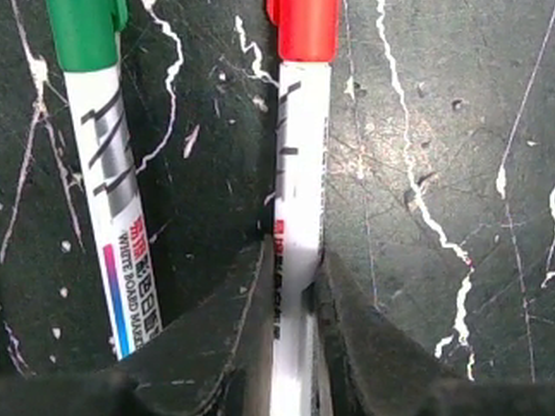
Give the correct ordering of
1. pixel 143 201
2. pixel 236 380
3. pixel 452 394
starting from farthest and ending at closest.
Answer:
1. pixel 143 201
2. pixel 236 380
3. pixel 452 394

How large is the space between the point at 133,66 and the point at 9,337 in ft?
0.223

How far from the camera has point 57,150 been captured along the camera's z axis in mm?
138

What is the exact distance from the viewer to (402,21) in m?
0.135

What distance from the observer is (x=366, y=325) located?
98 millimetres

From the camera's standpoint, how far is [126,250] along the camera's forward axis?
0.452ft

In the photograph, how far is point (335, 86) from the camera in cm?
13.9

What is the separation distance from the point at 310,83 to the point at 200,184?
34 mm

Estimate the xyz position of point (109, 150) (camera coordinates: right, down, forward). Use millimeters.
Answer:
(-32, -11, 129)

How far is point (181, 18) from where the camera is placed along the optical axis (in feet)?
0.429

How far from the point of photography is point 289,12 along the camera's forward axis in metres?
0.122

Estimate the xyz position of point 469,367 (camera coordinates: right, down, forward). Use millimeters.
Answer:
(49, 40, 171)

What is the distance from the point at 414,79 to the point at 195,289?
0.067m

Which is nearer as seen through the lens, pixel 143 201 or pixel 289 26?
pixel 289 26

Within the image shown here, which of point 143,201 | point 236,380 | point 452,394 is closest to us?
point 452,394

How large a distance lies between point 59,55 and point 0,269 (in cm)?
5.1

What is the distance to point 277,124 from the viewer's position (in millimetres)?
141

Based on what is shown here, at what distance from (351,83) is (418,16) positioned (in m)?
0.019

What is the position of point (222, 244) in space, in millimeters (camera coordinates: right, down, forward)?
(-12, 8, 150)

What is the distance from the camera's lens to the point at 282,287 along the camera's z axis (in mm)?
145

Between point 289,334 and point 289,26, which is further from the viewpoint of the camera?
point 289,334

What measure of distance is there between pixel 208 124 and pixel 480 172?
0.202 ft

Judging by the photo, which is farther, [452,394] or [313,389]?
[313,389]
